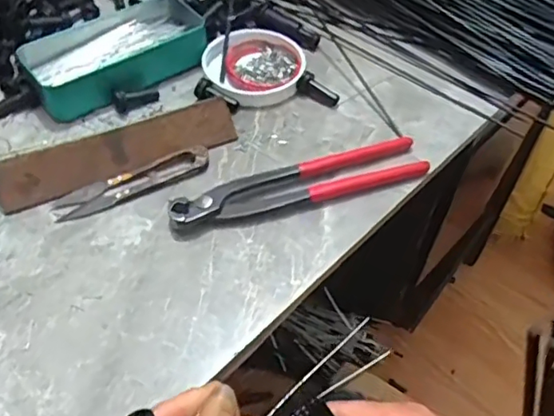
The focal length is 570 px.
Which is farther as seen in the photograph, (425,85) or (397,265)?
(397,265)

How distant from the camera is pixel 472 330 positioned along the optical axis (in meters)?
1.247

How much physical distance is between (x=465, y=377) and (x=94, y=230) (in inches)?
39.28

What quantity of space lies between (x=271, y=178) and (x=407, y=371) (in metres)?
0.867

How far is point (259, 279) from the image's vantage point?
1.257ft

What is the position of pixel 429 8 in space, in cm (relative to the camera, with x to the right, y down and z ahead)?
(14.9, -19.5, 56.3)

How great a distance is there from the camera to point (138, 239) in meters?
0.405

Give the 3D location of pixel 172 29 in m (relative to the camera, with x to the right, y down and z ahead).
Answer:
(-0.097, -0.165, 0.543)

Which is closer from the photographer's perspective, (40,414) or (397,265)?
(40,414)

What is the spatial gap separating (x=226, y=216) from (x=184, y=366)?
114 mm

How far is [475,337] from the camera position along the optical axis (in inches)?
48.80

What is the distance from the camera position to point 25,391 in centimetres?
33.2

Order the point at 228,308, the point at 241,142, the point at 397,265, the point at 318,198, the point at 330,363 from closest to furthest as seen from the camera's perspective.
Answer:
the point at 228,308, the point at 318,198, the point at 241,142, the point at 397,265, the point at 330,363

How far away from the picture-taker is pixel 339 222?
0.417 meters

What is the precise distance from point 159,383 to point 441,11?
1.432 ft

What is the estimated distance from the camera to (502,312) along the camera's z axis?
1.315 meters

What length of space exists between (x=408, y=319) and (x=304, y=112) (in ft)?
2.349

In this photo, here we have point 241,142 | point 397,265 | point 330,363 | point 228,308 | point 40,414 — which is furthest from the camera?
point 330,363

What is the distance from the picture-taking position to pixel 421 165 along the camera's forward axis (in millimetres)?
446

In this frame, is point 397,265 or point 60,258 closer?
point 60,258

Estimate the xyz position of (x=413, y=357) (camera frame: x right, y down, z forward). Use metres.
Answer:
(0.291, 0.319, 1.189)

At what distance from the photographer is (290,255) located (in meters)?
0.397

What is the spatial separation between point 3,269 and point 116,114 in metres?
0.164
